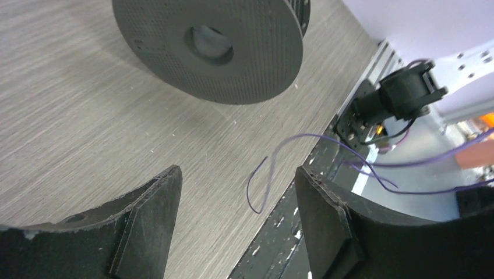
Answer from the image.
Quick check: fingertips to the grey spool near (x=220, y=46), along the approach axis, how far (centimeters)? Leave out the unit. 19.3
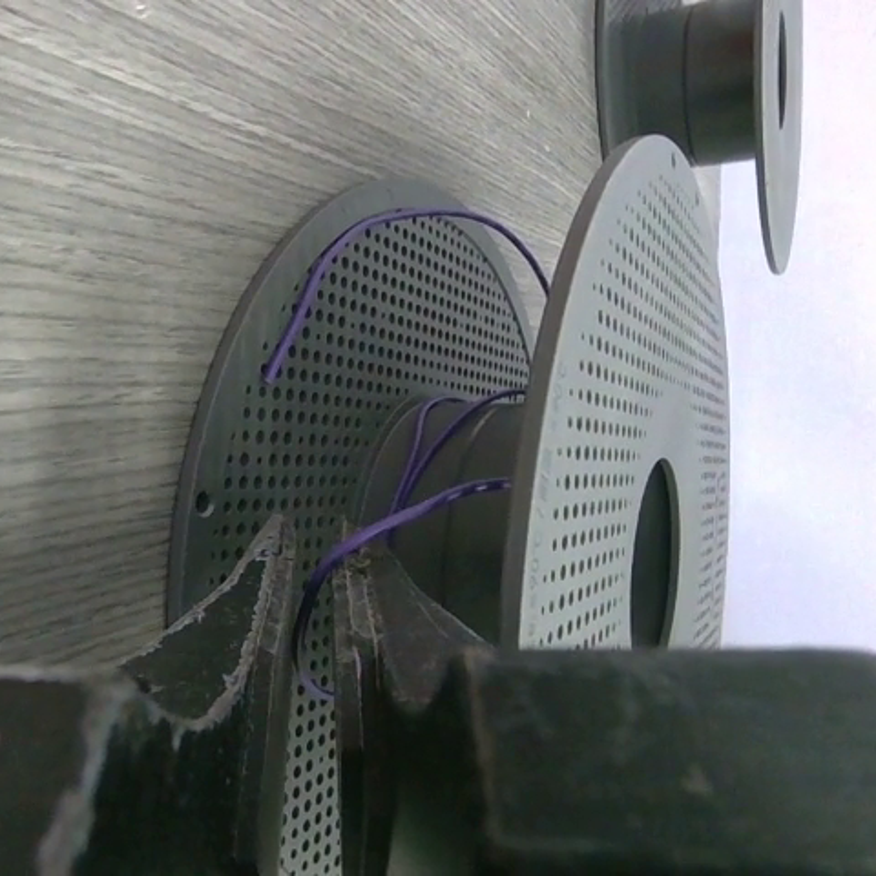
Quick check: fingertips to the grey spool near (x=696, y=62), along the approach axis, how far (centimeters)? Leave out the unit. 29.4
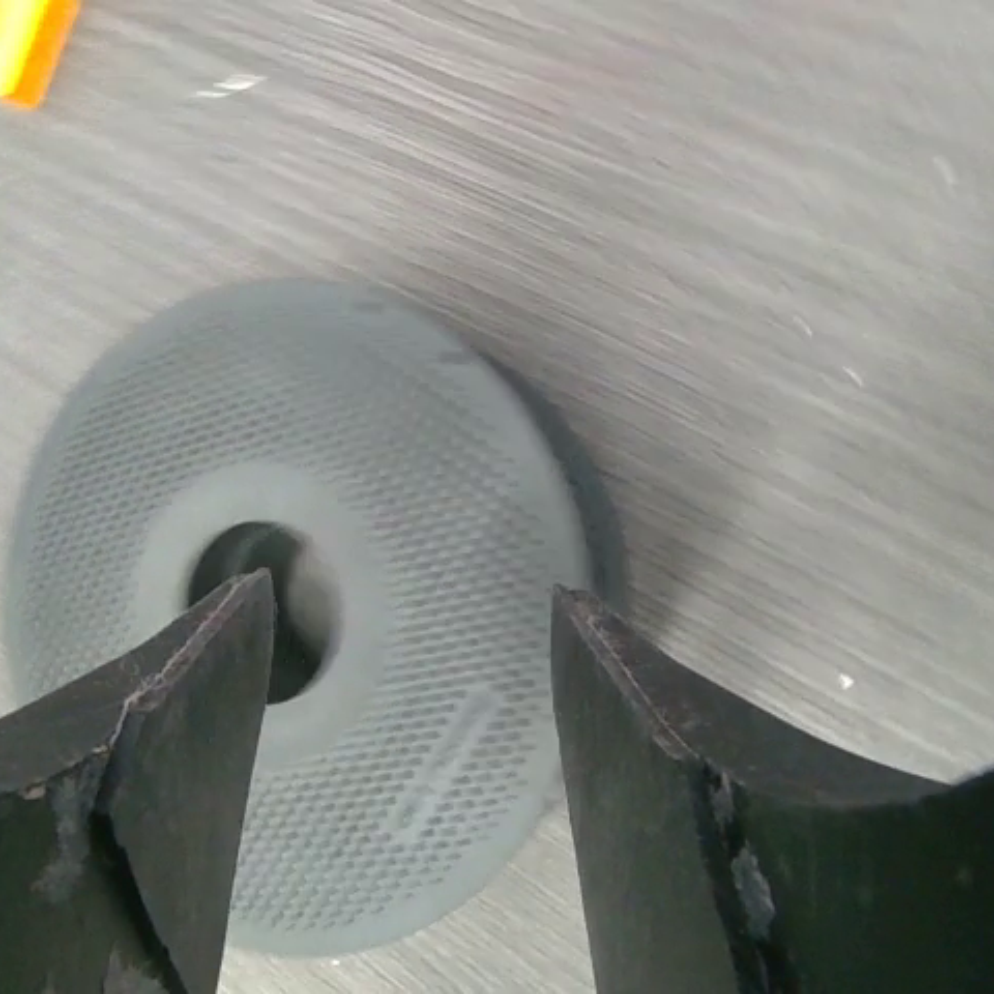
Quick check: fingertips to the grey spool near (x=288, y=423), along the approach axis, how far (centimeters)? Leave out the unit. 10.2
